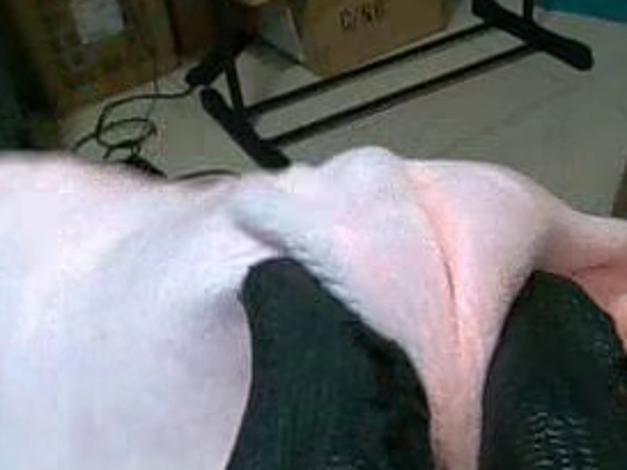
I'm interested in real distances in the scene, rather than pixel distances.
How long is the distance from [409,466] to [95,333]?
3.07 inches

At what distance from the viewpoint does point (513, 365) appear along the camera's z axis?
0.071 metres

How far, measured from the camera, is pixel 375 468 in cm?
6.2

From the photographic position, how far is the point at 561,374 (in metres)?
0.069

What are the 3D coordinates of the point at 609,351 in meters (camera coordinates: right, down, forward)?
(0.024, 0.009, 0.073)

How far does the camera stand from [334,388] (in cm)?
6.8

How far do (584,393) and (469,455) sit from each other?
0.010m

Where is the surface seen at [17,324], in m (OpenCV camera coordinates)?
(-0.050, 0.015, 0.159)

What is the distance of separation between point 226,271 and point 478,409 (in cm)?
4.1

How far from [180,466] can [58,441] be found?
0.098 feet

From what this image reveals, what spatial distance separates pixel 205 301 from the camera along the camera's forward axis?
0.354 feet

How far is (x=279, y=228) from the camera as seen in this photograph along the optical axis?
0.093 metres

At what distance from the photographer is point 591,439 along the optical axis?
0.209 feet

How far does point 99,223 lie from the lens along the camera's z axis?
159 mm

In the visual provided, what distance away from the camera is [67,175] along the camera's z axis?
0.187 metres

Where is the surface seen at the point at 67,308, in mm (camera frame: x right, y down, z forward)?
(-38, 11, 145)

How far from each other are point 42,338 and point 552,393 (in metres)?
0.101

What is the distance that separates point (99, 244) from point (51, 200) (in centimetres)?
3.3
